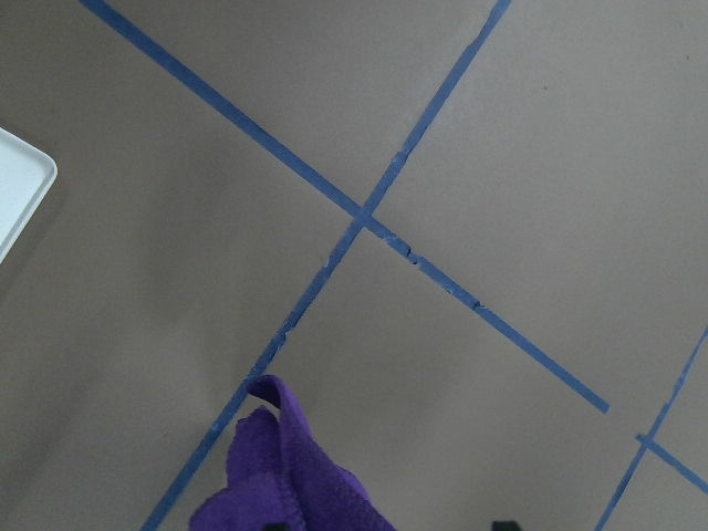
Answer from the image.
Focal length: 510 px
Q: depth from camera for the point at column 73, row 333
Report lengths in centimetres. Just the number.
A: 32.7
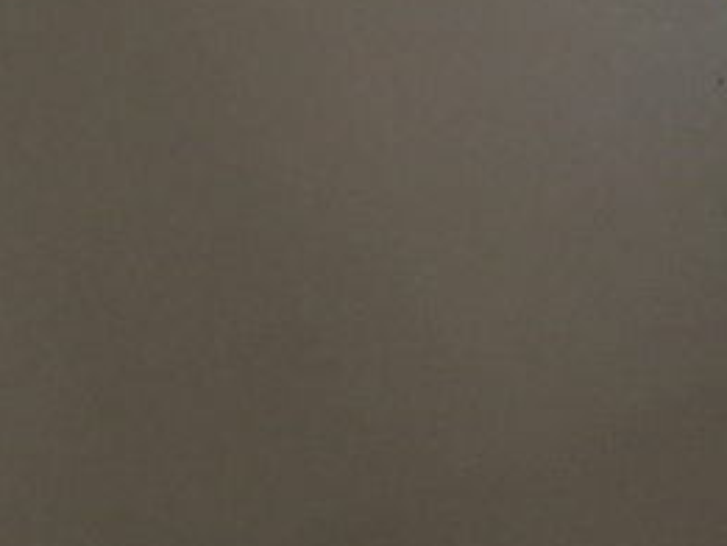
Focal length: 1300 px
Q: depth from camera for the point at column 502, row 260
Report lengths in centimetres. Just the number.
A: 53.2
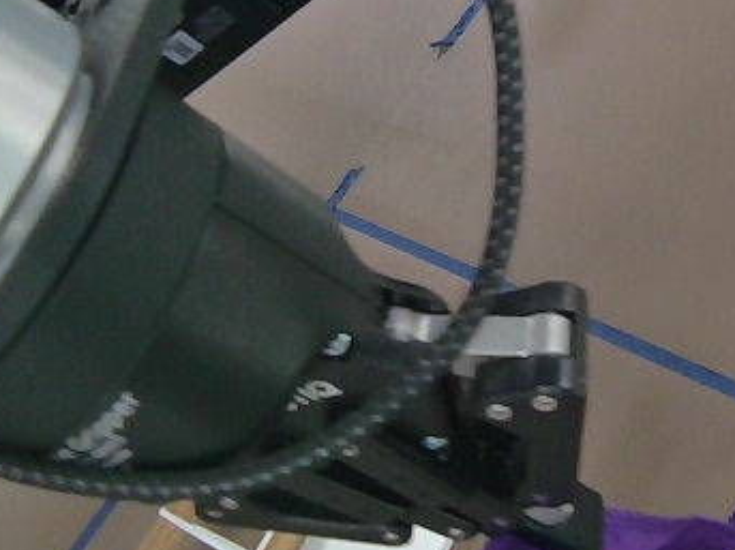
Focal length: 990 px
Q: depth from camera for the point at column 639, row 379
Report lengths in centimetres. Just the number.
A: 55.0
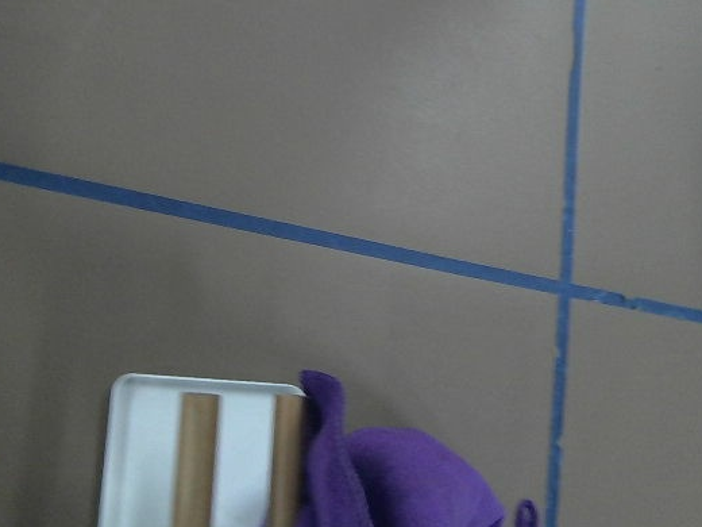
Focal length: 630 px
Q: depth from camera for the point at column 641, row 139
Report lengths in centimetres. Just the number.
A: 48.0
